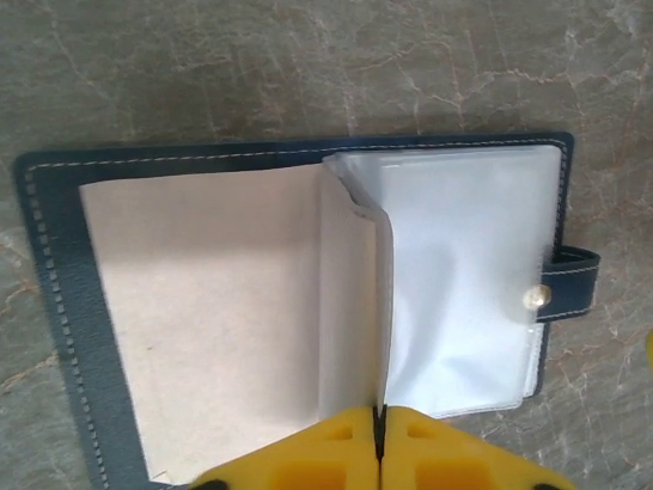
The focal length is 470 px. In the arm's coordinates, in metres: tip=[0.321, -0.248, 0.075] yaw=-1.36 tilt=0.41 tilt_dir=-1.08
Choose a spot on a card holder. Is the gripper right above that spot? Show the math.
Card holder: pixel (224, 316)
Going straight down, the gripper lands at: (342, 371)
Offset right in the image ≈ -0.024 m
Offset up in the image ≈ 0.002 m
Image right, in the arm's axes = (cos(yaw), sin(yaw)) = (cos(-1.36), sin(-1.36)) = (0.209, -0.978)
Image up, in the arm's axes = (-sin(yaw), cos(yaw)) = (0.978, 0.209)
Move = offset right × image right + offset up × image up = -0.024 × (0.209, -0.978) + 0.002 × (0.978, 0.209) = (-0.003, 0.024) m
Target = tip + move = (0.321, -0.248) + (-0.003, 0.024) = (0.318, -0.224) m
Length of the move = √((-0.003)² + 0.024²) = 0.024 m
Lined up (within 0.02 m)? 0.024 ≥ 0.02, so no
